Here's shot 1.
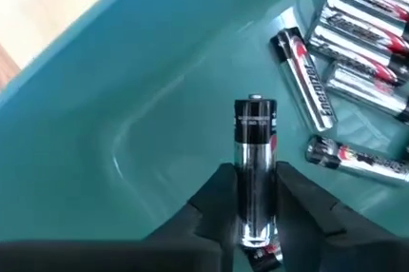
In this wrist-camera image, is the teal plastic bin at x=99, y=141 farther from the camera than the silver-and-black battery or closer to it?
Farther.
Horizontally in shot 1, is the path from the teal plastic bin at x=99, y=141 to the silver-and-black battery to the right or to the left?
Right.
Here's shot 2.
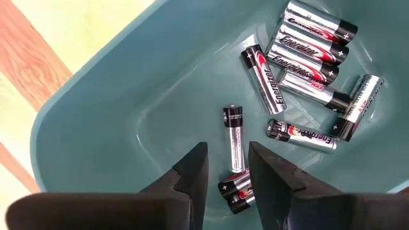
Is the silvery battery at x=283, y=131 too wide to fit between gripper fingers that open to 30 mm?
No.
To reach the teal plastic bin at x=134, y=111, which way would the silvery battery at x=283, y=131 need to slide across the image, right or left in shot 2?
Left.
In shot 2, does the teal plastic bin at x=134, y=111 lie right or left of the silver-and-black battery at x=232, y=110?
Left.
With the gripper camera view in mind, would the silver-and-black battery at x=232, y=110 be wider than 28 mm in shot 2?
No.
